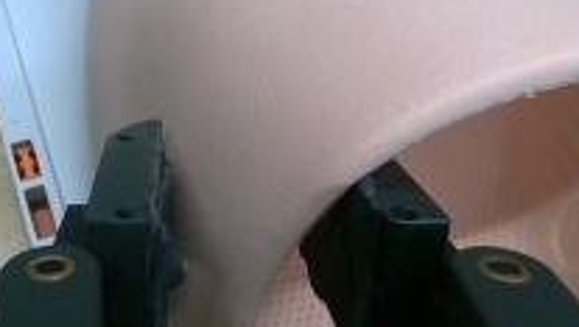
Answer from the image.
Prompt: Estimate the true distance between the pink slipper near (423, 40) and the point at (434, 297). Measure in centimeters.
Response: I get 3.6 cm.

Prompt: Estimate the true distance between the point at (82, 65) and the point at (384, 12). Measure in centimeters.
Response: I get 8.5 cm.

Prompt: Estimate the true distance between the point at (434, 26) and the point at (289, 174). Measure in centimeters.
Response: I get 3.2 cm.

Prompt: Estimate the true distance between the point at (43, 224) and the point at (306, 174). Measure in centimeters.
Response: I get 7.7 cm.

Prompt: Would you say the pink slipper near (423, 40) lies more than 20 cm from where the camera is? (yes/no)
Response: no

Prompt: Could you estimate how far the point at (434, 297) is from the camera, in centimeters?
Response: It's 8.4 cm away.

